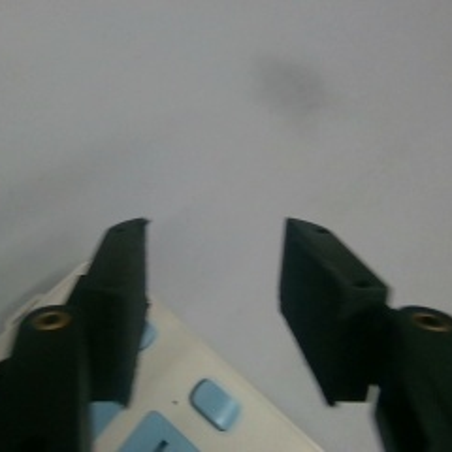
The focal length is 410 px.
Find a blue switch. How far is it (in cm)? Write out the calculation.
Location: (213, 402)
Endpoints: (196, 388), (235, 421)
Size in the image = sqrt((235 - 196)**2 + (421 - 388)**2) = 51 px
Physical size ~ 1.9 cm
Depth = focal length * physical size / size in the image = 410 * 1.9 / 51 = 15.3 cm
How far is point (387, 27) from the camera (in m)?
0.361
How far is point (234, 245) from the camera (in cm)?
22.0
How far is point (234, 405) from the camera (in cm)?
15.7
